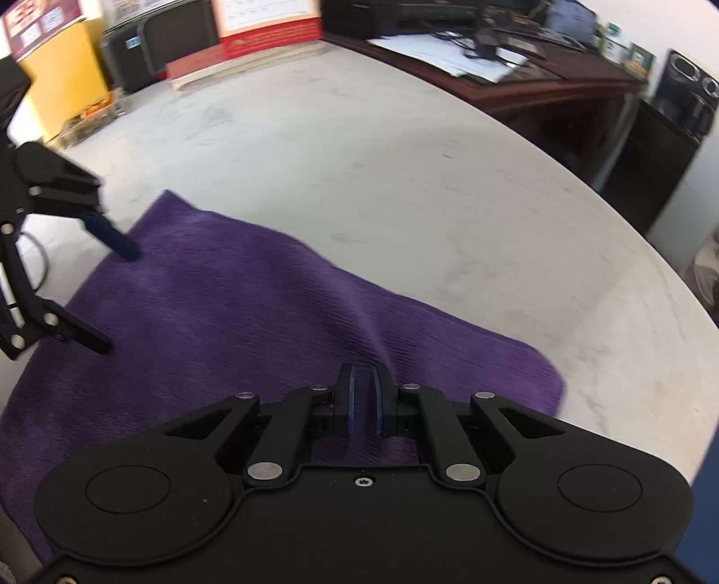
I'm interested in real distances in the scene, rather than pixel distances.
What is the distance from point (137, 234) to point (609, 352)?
370 millimetres

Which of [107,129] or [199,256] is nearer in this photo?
[199,256]

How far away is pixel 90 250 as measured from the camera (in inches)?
9.18

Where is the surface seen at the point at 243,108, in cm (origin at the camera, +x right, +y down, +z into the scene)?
(-15.3, -24.0, 36.0)

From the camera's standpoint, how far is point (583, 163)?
45.42 inches

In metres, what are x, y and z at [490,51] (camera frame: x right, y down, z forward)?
(0.252, -0.490, 0.507)

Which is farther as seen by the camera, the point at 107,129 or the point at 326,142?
the point at 107,129

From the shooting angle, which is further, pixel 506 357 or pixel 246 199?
pixel 246 199

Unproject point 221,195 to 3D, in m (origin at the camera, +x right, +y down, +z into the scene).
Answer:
(-0.122, -0.087, 0.261)

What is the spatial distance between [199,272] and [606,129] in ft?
5.292

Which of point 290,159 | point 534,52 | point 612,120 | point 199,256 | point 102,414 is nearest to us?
point 102,414

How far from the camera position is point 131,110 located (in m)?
0.421

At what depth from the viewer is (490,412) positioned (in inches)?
3.13

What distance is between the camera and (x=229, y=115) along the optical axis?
0.351 meters

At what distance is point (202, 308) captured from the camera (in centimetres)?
19.5

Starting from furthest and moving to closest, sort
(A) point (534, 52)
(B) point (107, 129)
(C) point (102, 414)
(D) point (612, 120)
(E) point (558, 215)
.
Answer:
1. (D) point (612, 120)
2. (A) point (534, 52)
3. (B) point (107, 129)
4. (E) point (558, 215)
5. (C) point (102, 414)

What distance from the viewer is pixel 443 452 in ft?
0.206

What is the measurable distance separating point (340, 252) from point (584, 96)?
2.821ft

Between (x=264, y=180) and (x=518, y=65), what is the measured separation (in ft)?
2.071

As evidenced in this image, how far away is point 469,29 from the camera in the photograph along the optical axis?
2.136 feet

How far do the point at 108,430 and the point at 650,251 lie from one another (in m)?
0.440

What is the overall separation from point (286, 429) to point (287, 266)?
0.145m

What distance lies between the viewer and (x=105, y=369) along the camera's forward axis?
0.168 meters
